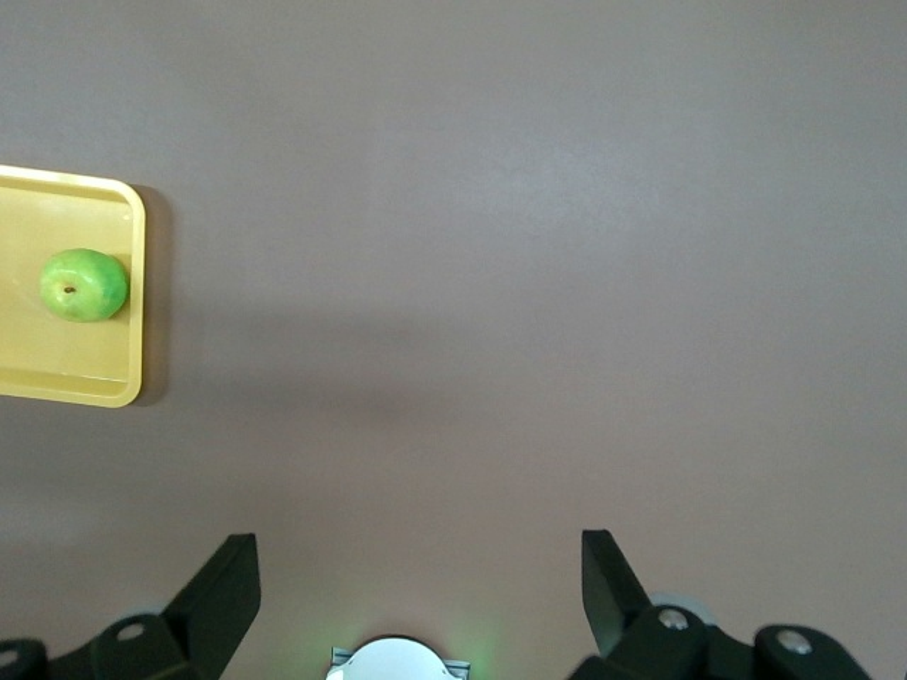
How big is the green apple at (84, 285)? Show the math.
Actual size ≈ 7.9 cm
Opposite edges: (84, 248), (84, 320)
Size in pixels = 320 − 248 = 72 px
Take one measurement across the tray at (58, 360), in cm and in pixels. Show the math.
Actual size ≈ 26.1 cm
Opposite edges: (72, 174), (72, 401)
Size in pixels = 401 − 174 = 227 px
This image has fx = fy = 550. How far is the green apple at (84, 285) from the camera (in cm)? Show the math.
Distance from the camera = focal length × actual size / size in pixels = 550 × 7.9 / 72 = 60.3 cm
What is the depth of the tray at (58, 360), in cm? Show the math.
Distance from the camera = focal length × actual size / size in pixels = 550 × 26.1 / 227 = 63.2 cm
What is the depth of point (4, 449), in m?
0.693
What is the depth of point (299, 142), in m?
0.617
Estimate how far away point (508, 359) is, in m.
0.660
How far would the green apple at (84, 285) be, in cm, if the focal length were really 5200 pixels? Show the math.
Distance from the camera = focal length × actual size / size in pixels = 5200 × 7.9 / 72 = 570.6 cm
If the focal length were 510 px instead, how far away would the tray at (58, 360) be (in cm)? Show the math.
Distance from the camera = focal length × actual size / size in pixels = 510 × 26.1 / 227 = 58.6 cm
